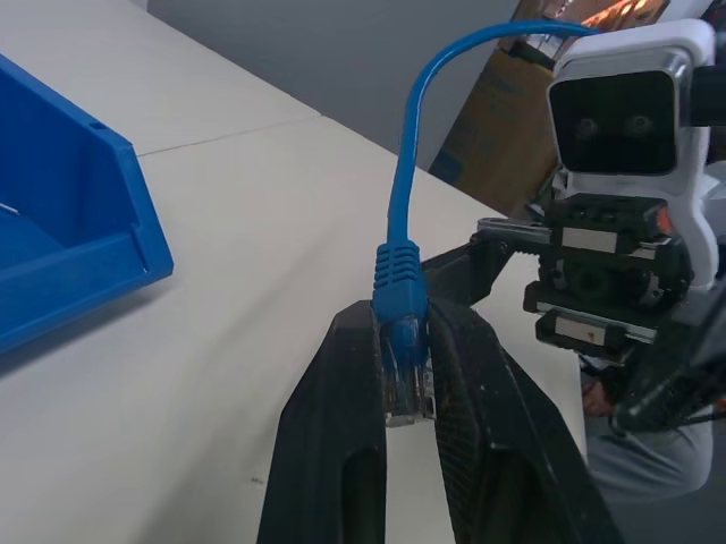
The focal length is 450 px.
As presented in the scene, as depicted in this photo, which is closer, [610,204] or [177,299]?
[610,204]

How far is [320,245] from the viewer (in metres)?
0.35

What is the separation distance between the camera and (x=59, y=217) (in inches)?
9.11

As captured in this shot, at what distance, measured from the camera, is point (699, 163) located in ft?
0.47

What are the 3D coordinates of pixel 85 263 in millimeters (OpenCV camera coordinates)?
(-116, -4, 185)

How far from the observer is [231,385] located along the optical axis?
0.22 meters

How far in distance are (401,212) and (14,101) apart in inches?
8.82

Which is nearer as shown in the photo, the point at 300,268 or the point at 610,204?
the point at 610,204

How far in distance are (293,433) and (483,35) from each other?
0.18 m

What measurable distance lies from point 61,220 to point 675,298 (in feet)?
0.92

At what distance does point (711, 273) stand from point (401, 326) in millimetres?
129

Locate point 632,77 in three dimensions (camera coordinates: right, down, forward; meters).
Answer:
(0.082, -0.060, 0.134)

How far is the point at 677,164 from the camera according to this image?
144 mm

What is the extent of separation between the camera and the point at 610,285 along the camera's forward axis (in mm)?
161

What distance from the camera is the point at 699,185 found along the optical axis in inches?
5.85

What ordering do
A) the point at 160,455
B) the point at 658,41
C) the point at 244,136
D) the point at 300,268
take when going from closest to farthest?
1. the point at 658,41
2. the point at 160,455
3. the point at 300,268
4. the point at 244,136

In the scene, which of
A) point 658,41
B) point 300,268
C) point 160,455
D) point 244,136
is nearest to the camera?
point 658,41

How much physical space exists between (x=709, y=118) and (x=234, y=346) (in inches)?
8.70

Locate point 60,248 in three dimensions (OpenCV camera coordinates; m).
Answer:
(-0.162, -0.014, 0.238)

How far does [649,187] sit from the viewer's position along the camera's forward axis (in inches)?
6.04

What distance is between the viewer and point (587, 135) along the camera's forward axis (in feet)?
0.50
